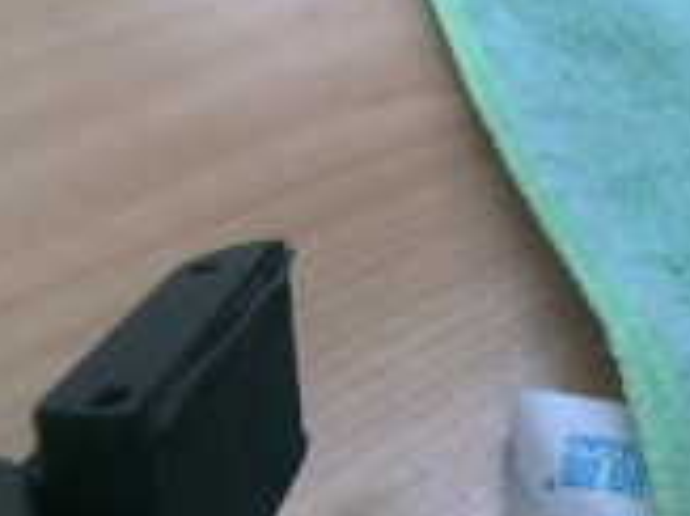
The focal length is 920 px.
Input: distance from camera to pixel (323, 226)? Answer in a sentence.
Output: Pixel (323, 226) appears at a camera distance of 6.3 inches.
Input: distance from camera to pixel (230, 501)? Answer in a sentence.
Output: Pixel (230, 501) appears at a camera distance of 3.4 inches.
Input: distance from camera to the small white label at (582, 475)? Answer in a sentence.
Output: The small white label at (582, 475) appears at a camera distance of 4.9 inches.
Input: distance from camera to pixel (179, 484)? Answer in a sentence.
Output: Pixel (179, 484) appears at a camera distance of 3.0 inches.
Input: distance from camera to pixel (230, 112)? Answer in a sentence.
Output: Pixel (230, 112) appears at a camera distance of 7.0 inches.
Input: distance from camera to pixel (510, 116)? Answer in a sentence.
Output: Pixel (510, 116) appears at a camera distance of 6.6 inches.
